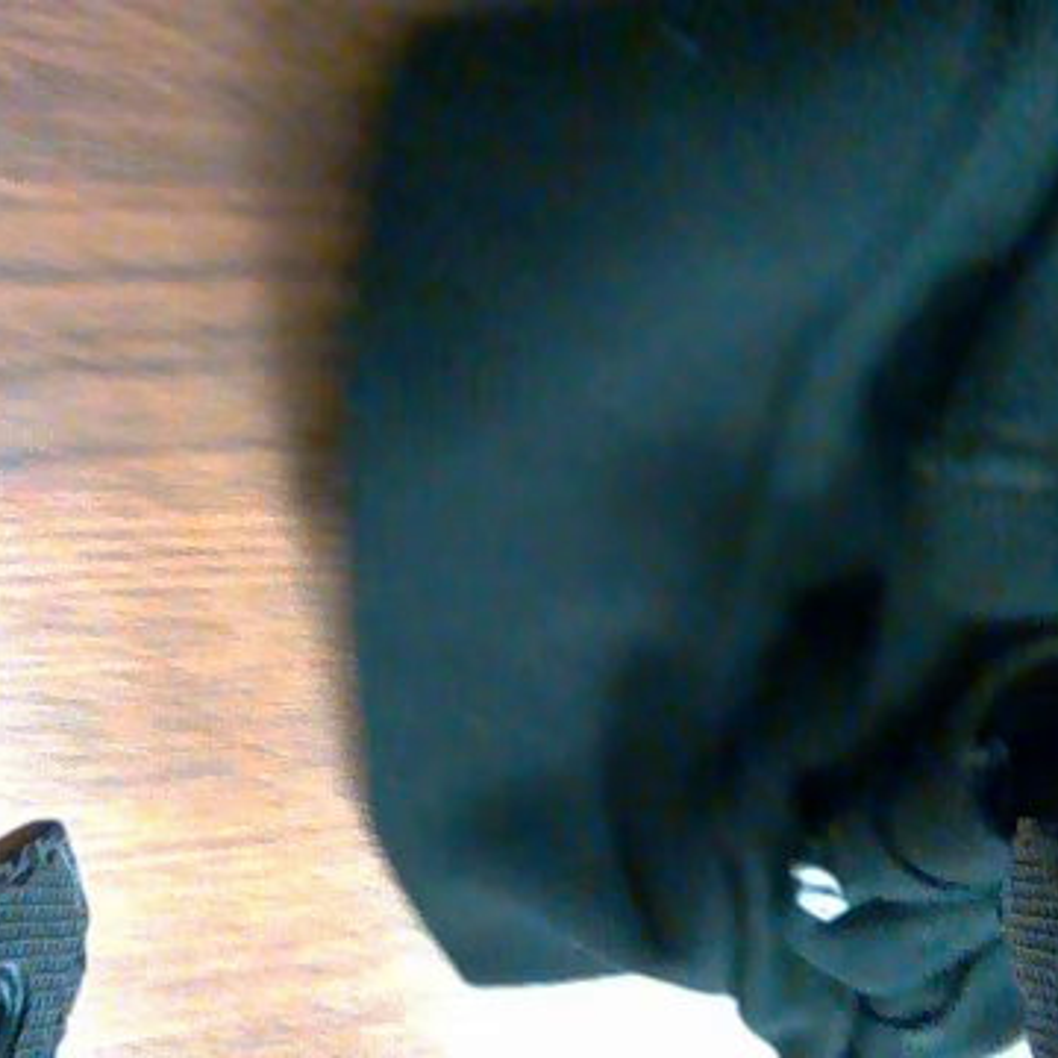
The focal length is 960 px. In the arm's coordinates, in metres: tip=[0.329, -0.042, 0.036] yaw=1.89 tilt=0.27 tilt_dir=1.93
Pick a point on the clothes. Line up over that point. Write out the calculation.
Clothes: pixel (841, 442)
Spot straight below the gripper: (456, 629)
Error right in the image: about 0.050 m
Error up in the image: about 0.028 m
Image right, in the arm's axes = (cos(yaw), sin(yaw)) = (cos(1.89), sin(1.89)) = (-0.314, 0.949)
Image up, in the arm's axes = (-sin(yaw), cos(yaw)) = (-0.949, -0.314)
Move = error right * image right + error up * image up = 0.050 * (-0.314, 0.949) + 0.028 * (-0.949, -0.314) = (-0.042, 0.039) m
Target = tip + move = (0.329, -0.042) + (-0.042, 0.039) = (0.287, -0.003) m
Length of the move = sqrt((-0.042)^2 + 0.039^2) = 0.057 m
Lined up before moving (within 0.02 m)? 0.057 >= 0.02, so no
